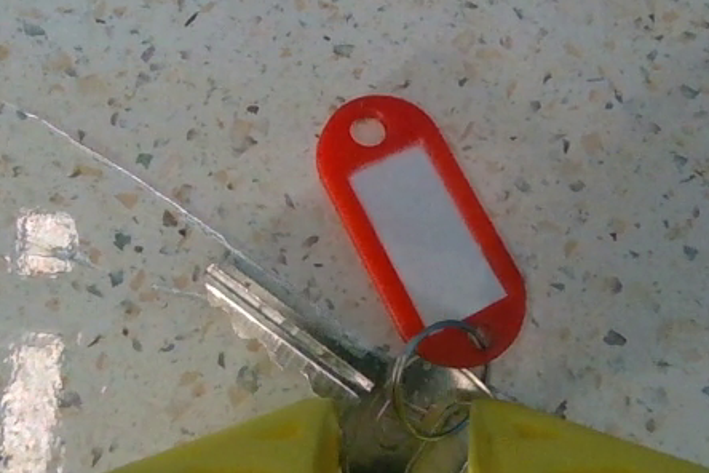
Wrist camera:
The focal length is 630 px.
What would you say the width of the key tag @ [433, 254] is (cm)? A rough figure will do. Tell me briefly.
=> Around 2 centimetres, I'd say.
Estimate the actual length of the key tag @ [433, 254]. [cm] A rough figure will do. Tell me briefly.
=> Somewhere around 5 centimetres.
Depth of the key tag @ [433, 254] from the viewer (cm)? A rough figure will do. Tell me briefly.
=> About 10 centimetres.
